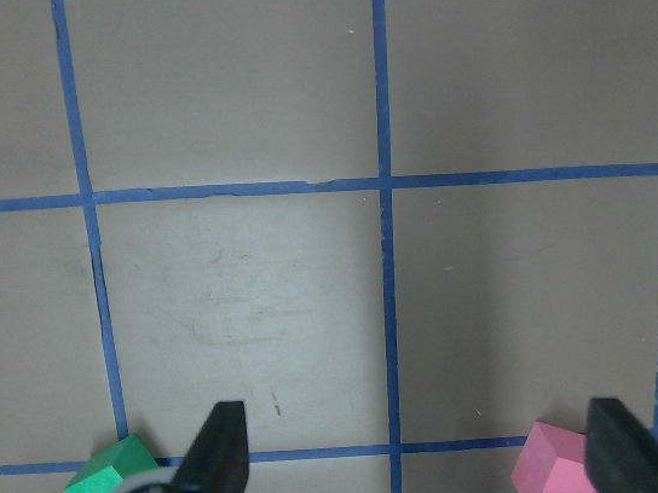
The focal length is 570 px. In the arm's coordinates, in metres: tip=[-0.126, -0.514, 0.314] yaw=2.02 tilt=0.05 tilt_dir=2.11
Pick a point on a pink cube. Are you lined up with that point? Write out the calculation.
Pink cube: at (557, 492)
Where the gripper would land: (379, 242)
Offset right in the image ≈ 0.140 m
Offset up in the image ≈ -0.198 m
Image right, in the arm's axes = (cos(yaw), sin(yaw)) = (cos(2.02), sin(2.02)) = (-0.434, 0.901)
Image up, in the arm's axes = (-sin(yaw), cos(yaw)) = (-0.901, -0.434)
Move = offset right * image right + offset up * image up = 0.140 * (-0.434, 0.901) + (-0.198) * (-0.901, -0.434) = (0.118, 0.212) m
Target = tip + move = (-0.126, -0.514) + (0.118, 0.212) = (-0.008, -0.302) m
Distance to move = sqrt(0.118^2 + 0.212^2) = 0.243 m
Lined up (within 0.02 m)? 0.243 >= 0.02, so no
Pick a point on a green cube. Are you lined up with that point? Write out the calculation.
Green cube: at (127, 458)
Where the gripper would land: (379, 242)
Offset right in the image ≈ -0.215 m
Offset up in the image ≈ -0.176 m
Image right, in the arm's axes = (cos(yaw), sin(yaw)) = (cos(2.02), sin(2.02)) = (-0.434, 0.901)
Image up, in the arm's axes = (-sin(yaw), cos(yaw)) = (-0.901, -0.434)
Move = offset right * image right + offset up * image up = -0.215 * (-0.434, 0.901) + (-0.176) * (-0.901, -0.434) = (0.252, -0.117) m
Target = tip + move = (-0.126, -0.514) + (0.252, -0.117) = (0.126, -0.631) m
Distance to move = sqrt(0.252^2 + (-0.117)^2) = 0.278 m
Lined up (within 0.02 m)? 0.278 >= 0.02, so no
